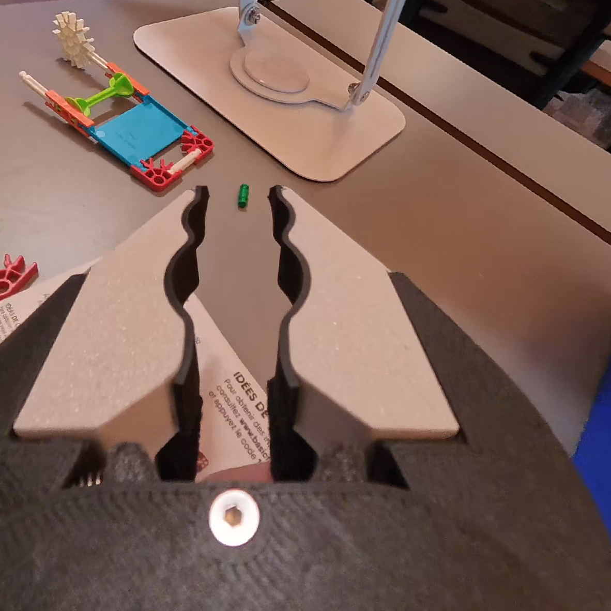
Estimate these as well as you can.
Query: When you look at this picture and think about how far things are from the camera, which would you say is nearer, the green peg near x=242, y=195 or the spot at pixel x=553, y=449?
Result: the spot at pixel x=553, y=449
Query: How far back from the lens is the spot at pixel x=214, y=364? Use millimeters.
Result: roughly 183 mm
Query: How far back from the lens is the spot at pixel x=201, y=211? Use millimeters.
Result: roughly 120 mm
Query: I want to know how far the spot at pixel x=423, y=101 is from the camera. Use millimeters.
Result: roughly 426 mm
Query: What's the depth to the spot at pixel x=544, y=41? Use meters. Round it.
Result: roughly 1.14 m
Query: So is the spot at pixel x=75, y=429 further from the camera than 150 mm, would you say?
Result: no
